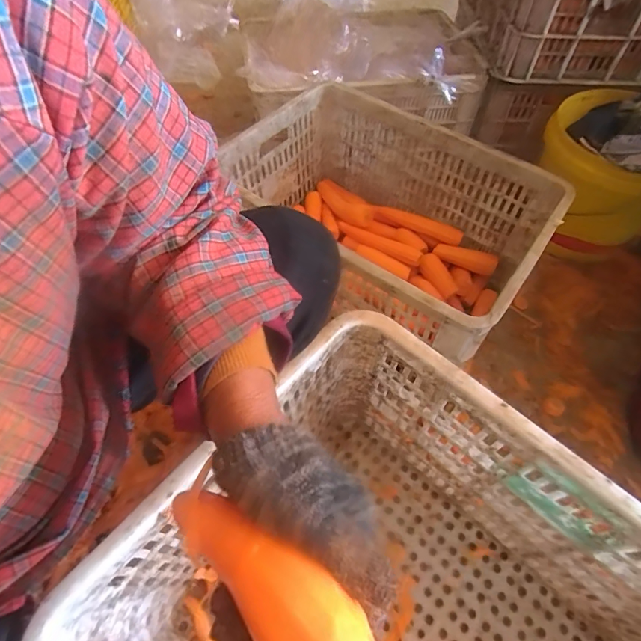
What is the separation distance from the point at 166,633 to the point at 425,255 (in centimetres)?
68.4

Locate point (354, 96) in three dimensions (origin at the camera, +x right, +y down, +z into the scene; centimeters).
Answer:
(6.6, -42.3, 74.8)

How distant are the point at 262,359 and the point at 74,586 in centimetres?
24.6

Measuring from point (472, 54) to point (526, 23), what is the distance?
0.168m

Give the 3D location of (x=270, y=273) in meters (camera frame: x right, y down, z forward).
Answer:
(-0.036, -0.036, 0.310)

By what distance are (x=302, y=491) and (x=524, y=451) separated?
0.295 m

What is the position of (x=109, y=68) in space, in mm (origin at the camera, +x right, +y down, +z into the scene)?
(-98, -119, 191)

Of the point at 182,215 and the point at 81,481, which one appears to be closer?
the point at 182,215

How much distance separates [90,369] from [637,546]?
512mm

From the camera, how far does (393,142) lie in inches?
30.35

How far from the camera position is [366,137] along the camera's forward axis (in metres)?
0.805

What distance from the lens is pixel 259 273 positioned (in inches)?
11.89

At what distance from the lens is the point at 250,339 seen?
0.281m

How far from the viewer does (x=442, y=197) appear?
0.785 metres

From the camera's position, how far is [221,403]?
0.840 ft

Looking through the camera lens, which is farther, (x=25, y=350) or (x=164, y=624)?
(x=164, y=624)

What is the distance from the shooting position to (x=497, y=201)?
71.0 centimetres

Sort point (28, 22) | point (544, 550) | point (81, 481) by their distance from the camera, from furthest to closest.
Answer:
point (544, 550) → point (81, 481) → point (28, 22)

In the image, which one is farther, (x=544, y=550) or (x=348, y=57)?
(x=348, y=57)

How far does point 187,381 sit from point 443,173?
0.645m

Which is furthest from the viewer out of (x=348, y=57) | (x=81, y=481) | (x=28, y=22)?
(x=348, y=57)

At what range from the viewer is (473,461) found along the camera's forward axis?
20.42 inches

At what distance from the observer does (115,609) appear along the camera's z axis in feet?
1.428
